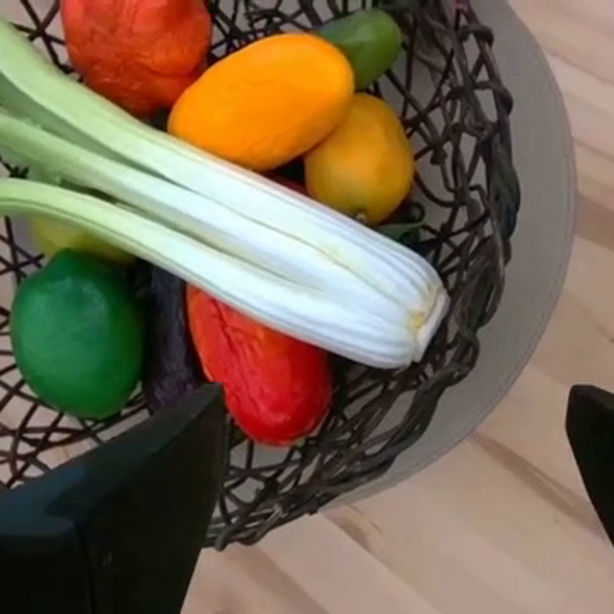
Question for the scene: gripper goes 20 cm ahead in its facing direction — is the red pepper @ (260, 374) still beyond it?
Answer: no
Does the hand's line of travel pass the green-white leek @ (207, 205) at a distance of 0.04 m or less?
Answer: no
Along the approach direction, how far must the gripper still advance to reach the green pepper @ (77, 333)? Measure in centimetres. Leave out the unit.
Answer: 15.3
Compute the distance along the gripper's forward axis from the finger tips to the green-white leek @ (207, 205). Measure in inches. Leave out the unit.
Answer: 5.9
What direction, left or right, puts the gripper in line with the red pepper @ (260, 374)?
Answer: left
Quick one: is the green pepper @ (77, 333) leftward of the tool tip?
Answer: yes
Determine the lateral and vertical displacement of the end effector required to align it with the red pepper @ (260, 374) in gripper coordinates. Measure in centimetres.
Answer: 5.4 left, then 5.9 down
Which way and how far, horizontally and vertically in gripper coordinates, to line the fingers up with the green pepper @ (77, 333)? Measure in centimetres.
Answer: 14.7 left, then 4.8 down
